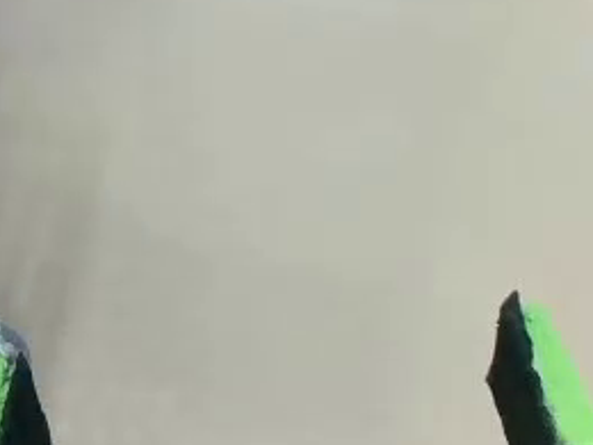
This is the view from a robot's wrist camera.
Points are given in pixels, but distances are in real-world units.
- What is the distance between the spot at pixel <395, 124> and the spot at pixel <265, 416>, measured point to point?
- Around 0.142 m.
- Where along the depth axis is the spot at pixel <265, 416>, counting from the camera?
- Around 0.365 m.
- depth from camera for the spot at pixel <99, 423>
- Around 0.366 m.
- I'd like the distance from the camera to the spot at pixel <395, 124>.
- Around 0.370 m.
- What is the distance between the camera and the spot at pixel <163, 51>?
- Around 0.373 m.
